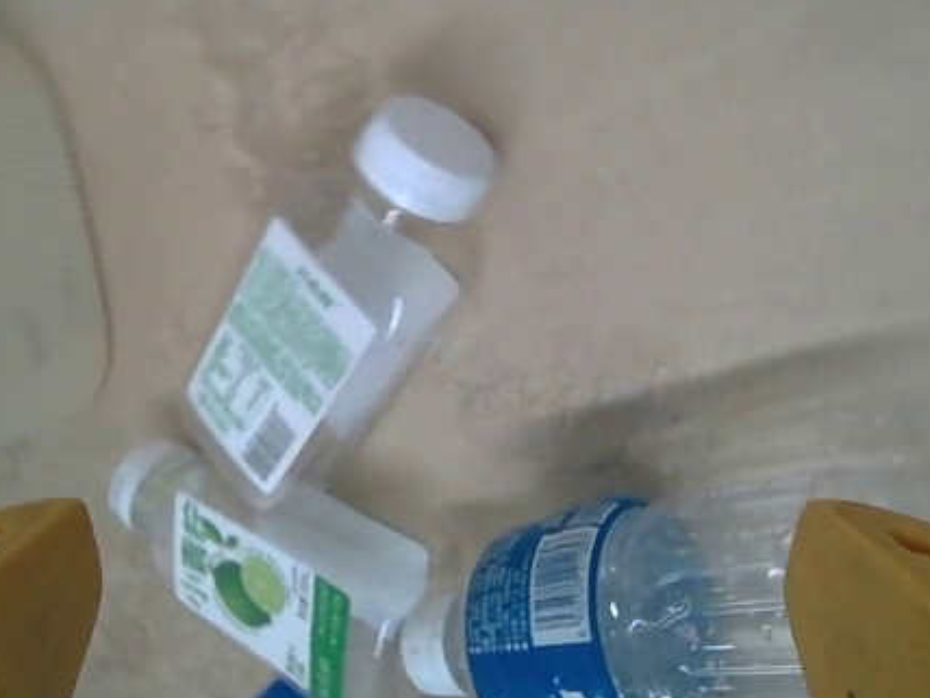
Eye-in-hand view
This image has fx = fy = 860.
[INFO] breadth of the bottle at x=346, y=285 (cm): 6.4
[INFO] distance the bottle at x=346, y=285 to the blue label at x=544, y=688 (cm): 12.4
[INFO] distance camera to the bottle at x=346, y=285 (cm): 26.5
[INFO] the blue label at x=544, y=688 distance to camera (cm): 21.5
